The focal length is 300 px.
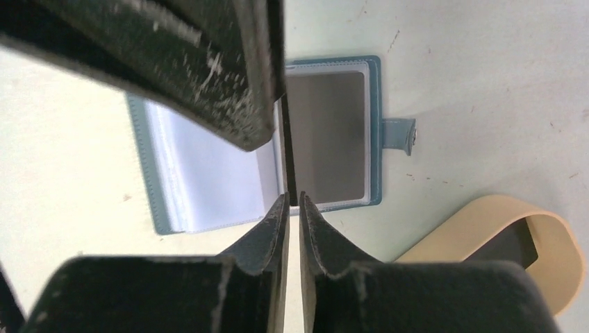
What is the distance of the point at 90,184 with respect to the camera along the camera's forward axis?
0.19m

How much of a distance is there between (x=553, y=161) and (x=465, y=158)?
3.18 inches

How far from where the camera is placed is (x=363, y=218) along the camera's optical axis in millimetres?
225

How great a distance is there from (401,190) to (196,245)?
0.15 meters

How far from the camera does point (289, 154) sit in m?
0.20

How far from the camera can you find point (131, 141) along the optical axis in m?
0.18

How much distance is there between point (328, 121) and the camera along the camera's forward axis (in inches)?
7.64

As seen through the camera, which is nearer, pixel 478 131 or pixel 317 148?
pixel 317 148

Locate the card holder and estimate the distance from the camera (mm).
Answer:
(208,166), 194 mm

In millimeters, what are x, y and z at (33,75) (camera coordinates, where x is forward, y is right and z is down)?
(169, -150, -52)

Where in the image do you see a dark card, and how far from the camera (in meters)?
(514,246), 0.227 meters

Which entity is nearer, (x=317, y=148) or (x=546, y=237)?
(x=317, y=148)

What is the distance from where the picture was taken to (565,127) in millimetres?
234

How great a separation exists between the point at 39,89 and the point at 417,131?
0.24 m

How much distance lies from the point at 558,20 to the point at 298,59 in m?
0.19

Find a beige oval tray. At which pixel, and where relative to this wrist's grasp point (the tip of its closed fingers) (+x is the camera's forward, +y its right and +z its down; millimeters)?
(451, 229), offset (65, 113, 28)

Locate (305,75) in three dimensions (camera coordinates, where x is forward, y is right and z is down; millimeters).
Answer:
(186, 5, -57)

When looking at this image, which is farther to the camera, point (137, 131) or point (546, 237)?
point (546, 237)

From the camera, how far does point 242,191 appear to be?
202 mm

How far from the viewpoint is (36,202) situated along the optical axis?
18.6 centimetres
